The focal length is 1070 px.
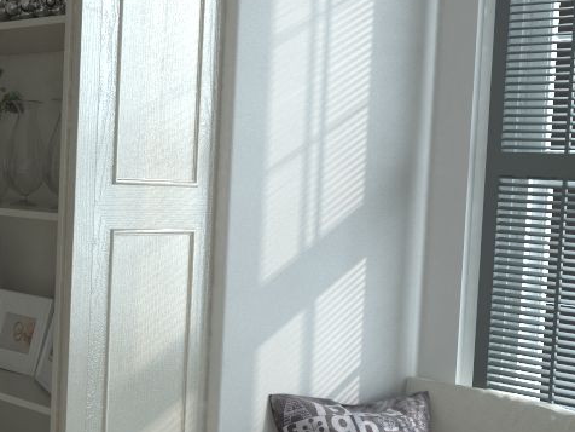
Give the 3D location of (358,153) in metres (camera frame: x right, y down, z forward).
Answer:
(0.17, -0.16, 2.70)

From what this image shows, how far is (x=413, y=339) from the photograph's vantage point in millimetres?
2946

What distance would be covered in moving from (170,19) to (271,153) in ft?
1.31

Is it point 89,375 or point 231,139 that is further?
point 231,139

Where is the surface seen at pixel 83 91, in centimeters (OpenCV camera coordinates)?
(-40, -24, 207)

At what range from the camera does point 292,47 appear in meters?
2.49

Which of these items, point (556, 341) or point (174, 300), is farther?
point (556, 341)

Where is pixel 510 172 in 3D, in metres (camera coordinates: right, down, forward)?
(0.56, -0.11, 2.78)

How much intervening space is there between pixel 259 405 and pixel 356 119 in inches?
29.5

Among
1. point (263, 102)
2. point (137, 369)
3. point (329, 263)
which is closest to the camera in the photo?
point (137, 369)

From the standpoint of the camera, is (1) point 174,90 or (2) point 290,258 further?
(2) point 290,258

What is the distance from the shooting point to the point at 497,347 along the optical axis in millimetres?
2814

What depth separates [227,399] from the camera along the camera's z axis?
2391 mm

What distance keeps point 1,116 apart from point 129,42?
64cm

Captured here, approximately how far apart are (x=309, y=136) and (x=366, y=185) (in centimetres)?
26

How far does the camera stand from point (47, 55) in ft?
9.01

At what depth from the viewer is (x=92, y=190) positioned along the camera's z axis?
2.10 meters

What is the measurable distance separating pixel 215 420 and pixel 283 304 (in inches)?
12.7

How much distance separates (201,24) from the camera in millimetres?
2306

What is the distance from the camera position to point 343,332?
270 cm

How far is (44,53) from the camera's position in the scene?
9.05 feet

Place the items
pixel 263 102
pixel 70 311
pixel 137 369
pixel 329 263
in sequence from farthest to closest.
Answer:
pixel 329 263 > pixel 263 102 > pixel 137 369 > pixel 70 311

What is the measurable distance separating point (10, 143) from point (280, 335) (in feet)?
2.60
